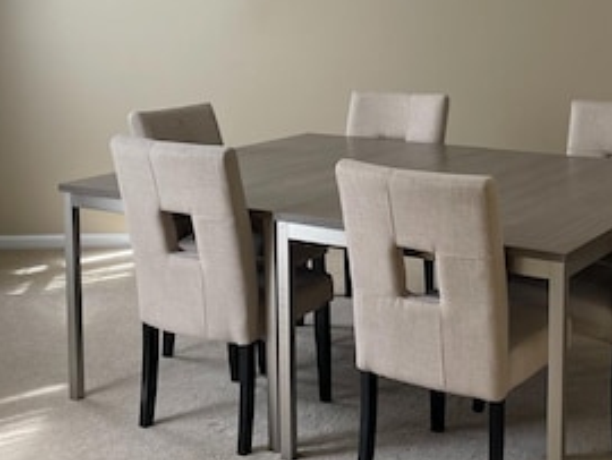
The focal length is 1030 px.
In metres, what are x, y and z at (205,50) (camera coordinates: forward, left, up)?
(5.53, 0.54, 0.97)

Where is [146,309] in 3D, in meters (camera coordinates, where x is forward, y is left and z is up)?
(3.36, 0.51, -0.25)

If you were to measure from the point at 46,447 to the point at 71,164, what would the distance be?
261cm

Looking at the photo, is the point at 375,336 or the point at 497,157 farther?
the point at 497,157

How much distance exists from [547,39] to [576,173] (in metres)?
2.11

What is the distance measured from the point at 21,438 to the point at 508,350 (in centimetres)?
162

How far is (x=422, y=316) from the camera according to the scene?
274 cm

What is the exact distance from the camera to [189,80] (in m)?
5.56

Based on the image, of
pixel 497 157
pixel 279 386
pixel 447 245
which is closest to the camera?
pixel 447 245

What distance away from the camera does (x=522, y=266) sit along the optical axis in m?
2.64

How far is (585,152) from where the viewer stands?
4109mm

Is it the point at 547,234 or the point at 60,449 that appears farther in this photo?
the point at 60,449

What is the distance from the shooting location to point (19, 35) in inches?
217

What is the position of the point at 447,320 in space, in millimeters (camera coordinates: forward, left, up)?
(2691, -367, -231)

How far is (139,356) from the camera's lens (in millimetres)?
4093

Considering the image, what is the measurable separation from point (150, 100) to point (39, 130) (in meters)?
0.62

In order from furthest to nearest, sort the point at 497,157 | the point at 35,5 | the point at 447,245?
the point at 35,5, the point at 497,157, the point at 447,245

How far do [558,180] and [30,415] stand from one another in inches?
76.6

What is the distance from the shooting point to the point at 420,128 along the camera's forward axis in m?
4.43

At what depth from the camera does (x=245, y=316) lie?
10.3 ft

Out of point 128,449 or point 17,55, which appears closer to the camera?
point 128,449

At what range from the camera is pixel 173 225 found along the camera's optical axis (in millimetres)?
3264

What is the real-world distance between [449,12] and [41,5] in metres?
2.19
